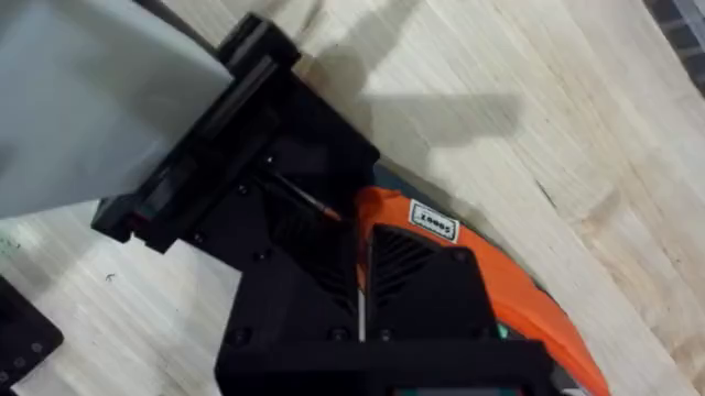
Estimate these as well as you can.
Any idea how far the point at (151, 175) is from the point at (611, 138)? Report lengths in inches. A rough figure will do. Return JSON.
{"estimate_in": 13}
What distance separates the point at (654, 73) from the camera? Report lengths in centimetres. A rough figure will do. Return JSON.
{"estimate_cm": 30}
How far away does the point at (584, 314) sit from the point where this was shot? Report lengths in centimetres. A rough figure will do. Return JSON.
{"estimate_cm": 34}
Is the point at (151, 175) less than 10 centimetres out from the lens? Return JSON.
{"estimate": false}
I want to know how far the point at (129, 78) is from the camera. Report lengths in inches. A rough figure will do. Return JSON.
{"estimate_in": 4}
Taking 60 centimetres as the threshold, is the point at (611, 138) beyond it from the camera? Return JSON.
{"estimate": false}
